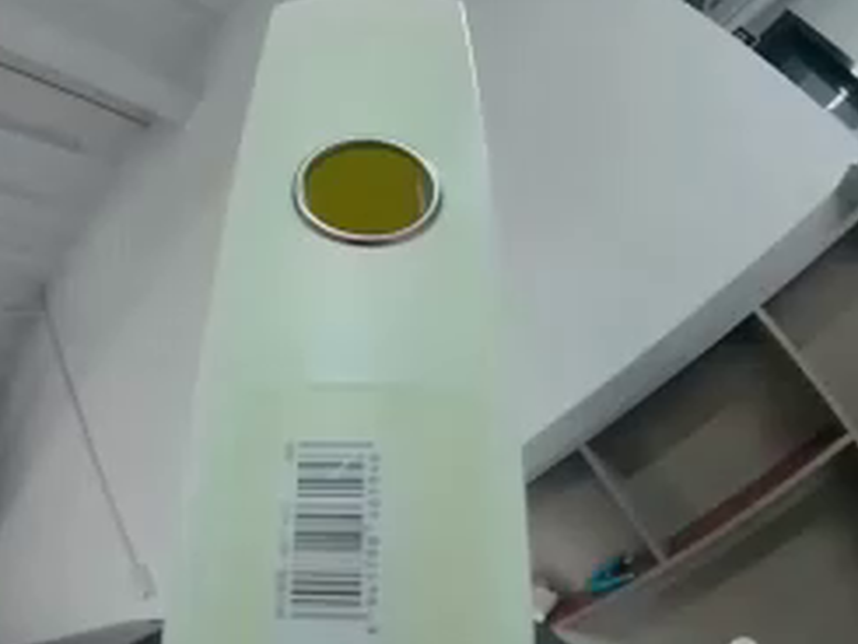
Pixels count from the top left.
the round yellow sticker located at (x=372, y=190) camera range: 101 mm
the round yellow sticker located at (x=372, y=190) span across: 28 mm
